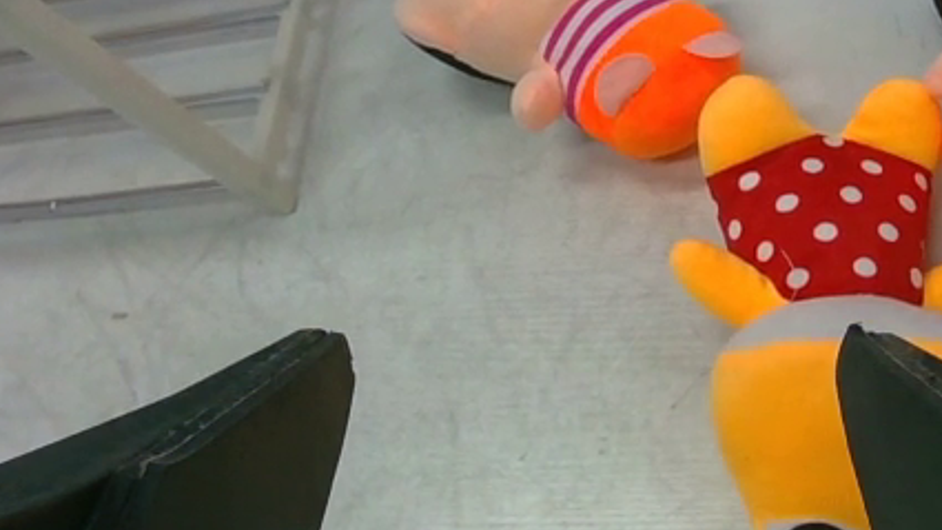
(1) What distance along the pointing axis separates the jaws from the yellow-orange stuffed toy at (x=823, y=213)? Answer in a sentence.
Solution: The yellow-orange stuffed toy at (x=823, y=213) is 13.3 centimeters ahead.
(2) Must the end effector translate rightward to align with the yellow-orange stuffed toy at (x=823, y=213)?
Solution: yes
